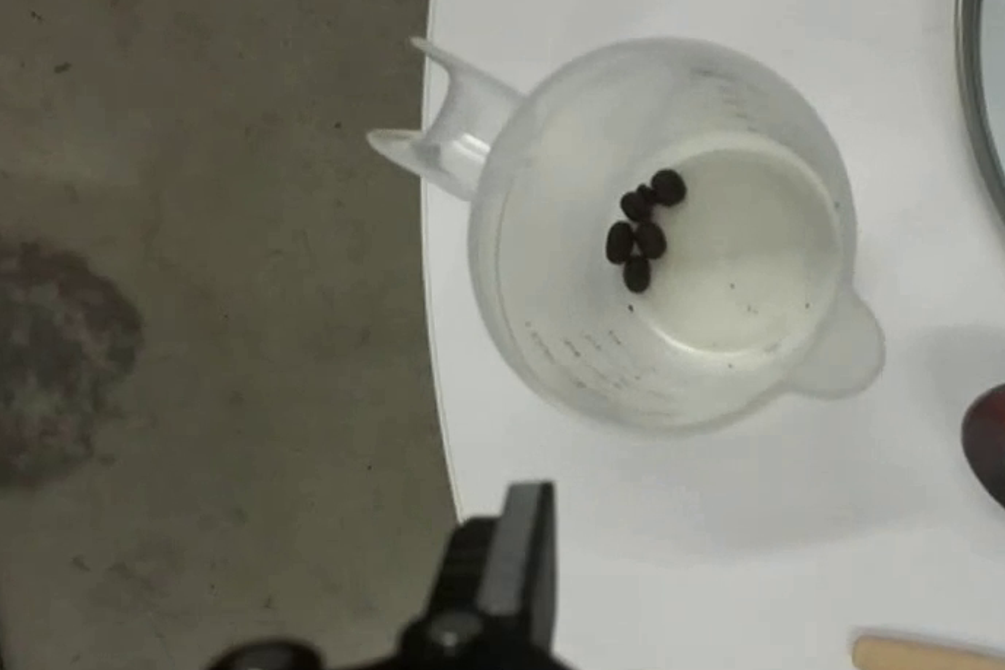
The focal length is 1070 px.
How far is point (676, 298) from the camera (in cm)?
31.8
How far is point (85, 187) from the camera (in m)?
1.24
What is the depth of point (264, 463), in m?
1.21
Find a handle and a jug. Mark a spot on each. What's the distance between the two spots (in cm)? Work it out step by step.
Handle: at (444, 153), depth ≈ 33.1 cm
Jug: at (749, 329), depth ≈ 31.2 cm
Difference across the image ≈ 10.8 cm
Depth difference = 33.1 - 31.2 = 1.9 cm
Straight-line distance = sqrt(difference across the image^2 + depth difference^2) = sqrt(10.8^2 + 1.9^2) = 11.0 cm
